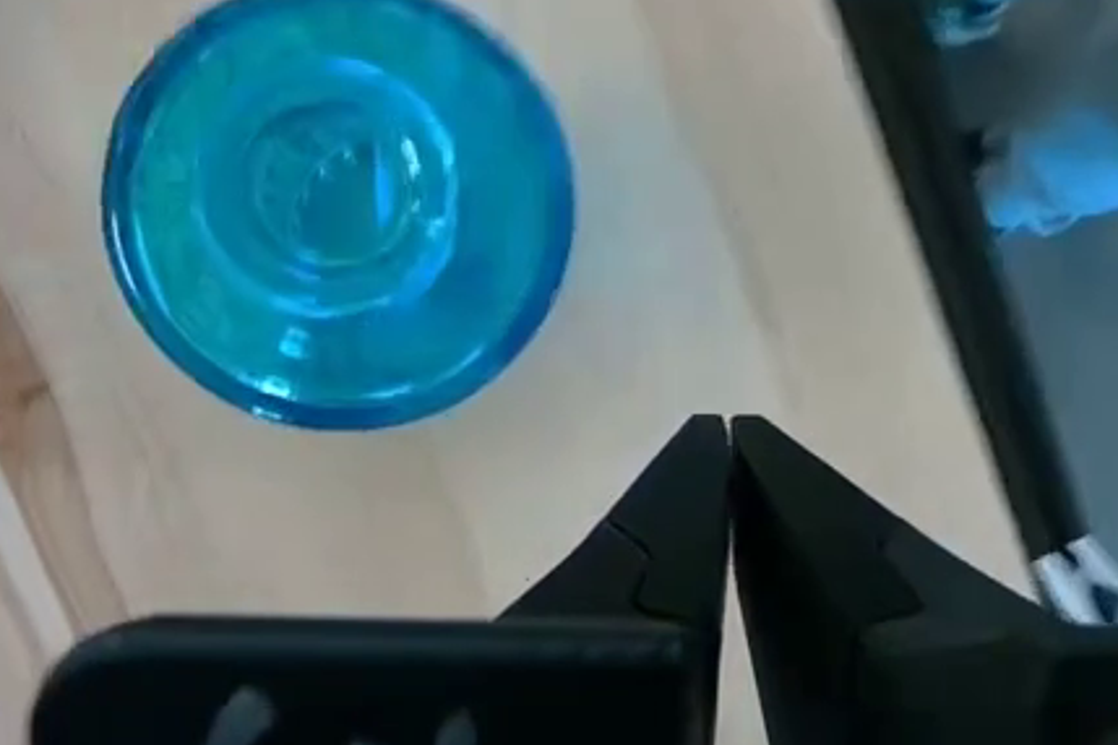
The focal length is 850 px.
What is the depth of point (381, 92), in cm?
12.7
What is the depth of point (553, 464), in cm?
21.8
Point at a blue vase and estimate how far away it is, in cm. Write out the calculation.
Pixel: (342, 196)
Edge pixels: (102, 203), (572, 203)
Size in pixels = 572 − 102 = 470 px
Real size ≈ 7.0 cm
Distance = focal length × real size / size in pixels = 850 × 7.0 / 470 = 12.7 cm
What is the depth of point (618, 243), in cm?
22.1
